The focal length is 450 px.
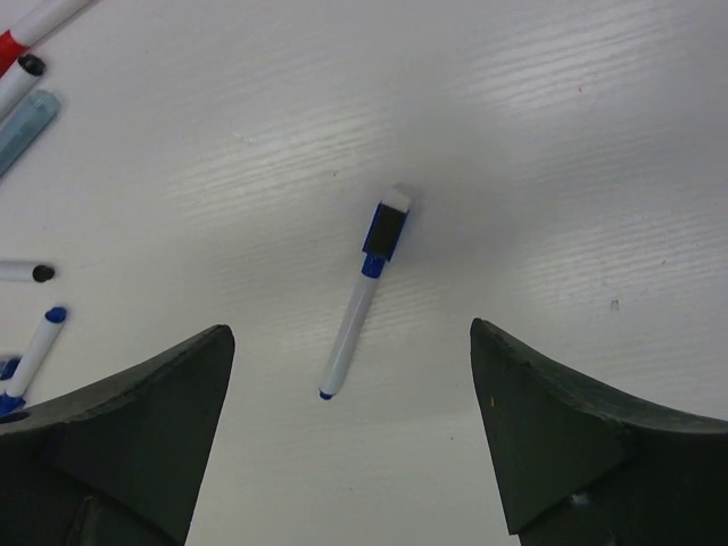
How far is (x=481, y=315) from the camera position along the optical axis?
8.07 inches

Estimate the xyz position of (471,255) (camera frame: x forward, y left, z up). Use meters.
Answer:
(0.197, -0.046, 0.009)

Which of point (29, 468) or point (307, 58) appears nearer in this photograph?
point (29, 468)

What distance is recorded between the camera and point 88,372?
10.26 inches

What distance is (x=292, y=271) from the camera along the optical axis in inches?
8.50

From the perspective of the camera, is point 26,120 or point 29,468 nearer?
point 29,468

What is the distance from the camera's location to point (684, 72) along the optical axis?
0.531 feet

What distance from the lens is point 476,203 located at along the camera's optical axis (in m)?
0.190

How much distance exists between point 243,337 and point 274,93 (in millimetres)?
120

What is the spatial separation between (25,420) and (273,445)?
192mm

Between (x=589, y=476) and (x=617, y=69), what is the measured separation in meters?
0.155

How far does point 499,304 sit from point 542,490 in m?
0.118

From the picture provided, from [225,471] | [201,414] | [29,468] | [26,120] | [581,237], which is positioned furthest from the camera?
[225,471]

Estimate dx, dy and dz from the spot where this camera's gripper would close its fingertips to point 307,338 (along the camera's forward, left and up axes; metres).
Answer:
(0.077, 0.024, -0.012)

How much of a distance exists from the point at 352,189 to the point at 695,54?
0.449ft

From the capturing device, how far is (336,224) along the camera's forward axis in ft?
0.671

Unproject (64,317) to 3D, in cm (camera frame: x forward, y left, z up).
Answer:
(24.9, 16.9, -2.3)

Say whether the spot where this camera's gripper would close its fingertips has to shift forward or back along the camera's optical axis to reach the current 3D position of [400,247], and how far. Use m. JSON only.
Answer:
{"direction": "forward", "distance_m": 0.053}

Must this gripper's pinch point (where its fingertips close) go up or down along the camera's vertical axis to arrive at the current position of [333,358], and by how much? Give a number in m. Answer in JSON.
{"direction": "down", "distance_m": 0.022}

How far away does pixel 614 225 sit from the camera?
0.183m

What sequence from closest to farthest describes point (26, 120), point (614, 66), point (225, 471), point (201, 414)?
point (201, 414)
point (614, 66)
point (26, 120)
point (225, 471)

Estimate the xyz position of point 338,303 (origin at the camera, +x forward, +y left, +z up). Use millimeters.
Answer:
(216, 13, -13)

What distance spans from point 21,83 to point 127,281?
4.02 inches

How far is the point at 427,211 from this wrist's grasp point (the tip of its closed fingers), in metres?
0.073

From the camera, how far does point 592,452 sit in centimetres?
7.0

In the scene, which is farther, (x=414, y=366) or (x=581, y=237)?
(x=414, y=366)

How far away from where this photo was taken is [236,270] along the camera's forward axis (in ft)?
0.726
